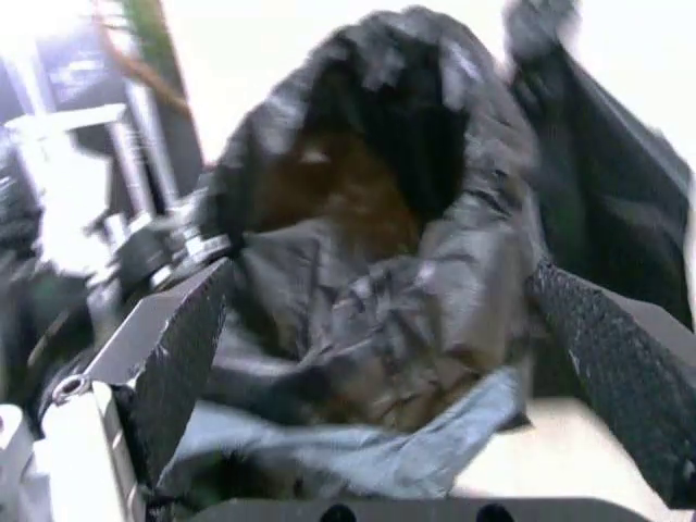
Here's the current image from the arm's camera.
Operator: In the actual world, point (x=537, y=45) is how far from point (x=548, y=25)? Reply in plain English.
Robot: The estimated distance from point (x=548, y=25) to point (x=537, y=45) is 0.017 m.
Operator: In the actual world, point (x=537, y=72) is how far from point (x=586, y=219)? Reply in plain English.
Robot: The estimated distance from point (x=586, y=219) to point (x=537, y=72) is 0.131 m.
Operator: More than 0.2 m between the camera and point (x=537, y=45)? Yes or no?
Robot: yes
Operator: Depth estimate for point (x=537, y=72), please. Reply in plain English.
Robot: Seen from the camera, point (x=537, y=72) lies at a depth of 0.383 m.
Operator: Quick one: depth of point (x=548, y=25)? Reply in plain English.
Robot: The image puts point (x=548, y=25) at a depth of 0.368 m.
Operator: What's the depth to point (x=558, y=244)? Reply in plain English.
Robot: The camera sees point (x=558, y=244) at a depth of 0.398 m.
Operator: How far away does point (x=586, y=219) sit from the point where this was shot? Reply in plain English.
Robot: Along the camera's viewing axis, point (x=586, y=219) is 0.376 m out.
